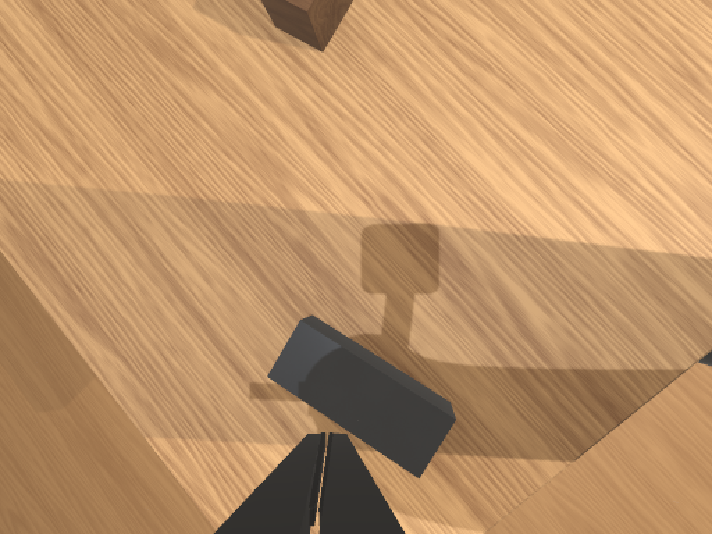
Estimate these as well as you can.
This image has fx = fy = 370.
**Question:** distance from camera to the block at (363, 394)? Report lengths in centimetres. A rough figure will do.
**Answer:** 19 centimetres

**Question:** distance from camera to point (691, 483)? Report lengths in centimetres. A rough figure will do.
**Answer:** 76 centimetres

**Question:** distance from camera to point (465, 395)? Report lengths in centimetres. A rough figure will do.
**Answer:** 20 centimetres

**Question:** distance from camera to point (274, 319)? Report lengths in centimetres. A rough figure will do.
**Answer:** 22 centimetres

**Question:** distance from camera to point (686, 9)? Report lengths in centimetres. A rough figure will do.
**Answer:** 19 centimetres

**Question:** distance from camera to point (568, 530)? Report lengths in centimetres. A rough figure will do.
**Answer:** 80 centimetres

